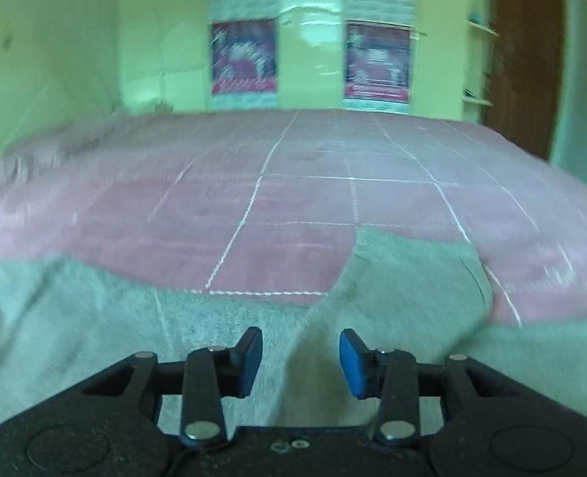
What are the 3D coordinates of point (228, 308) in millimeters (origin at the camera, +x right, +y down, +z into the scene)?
(-50, 54, 249)

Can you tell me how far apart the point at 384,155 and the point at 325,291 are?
0.445m

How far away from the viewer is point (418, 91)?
67.90 inches

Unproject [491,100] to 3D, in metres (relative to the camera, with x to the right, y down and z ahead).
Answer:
(1.478, -1.071, 2.036)

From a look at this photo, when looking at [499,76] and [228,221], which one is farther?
[499,76]

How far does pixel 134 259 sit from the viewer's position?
326mm

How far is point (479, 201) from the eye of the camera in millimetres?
456

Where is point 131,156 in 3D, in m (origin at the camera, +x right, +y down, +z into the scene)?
(-0.355, -0.183, 0.655)

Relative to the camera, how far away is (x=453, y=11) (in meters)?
1.444

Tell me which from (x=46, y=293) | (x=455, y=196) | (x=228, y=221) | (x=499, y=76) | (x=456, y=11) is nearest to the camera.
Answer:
(x=46, y=293)

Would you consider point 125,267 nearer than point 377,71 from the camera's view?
Yes

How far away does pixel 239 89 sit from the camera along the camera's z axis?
1.777 metres

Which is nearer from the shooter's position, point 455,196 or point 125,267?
point 125,267

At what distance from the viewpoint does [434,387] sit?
0.083 meters

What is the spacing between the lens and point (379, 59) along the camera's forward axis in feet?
5.415

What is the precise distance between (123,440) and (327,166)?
55.0 cm

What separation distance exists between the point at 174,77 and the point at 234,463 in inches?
82.32

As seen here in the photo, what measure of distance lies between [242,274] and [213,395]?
0.765 feet

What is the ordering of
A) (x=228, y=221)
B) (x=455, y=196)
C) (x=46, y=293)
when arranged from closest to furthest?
(x=46, y=293), (x=228, y=221), (x=455, y=196)

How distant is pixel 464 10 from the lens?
1.426 metres

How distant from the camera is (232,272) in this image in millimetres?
303

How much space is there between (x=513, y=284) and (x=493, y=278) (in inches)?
0.92

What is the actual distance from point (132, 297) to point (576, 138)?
309.6cm
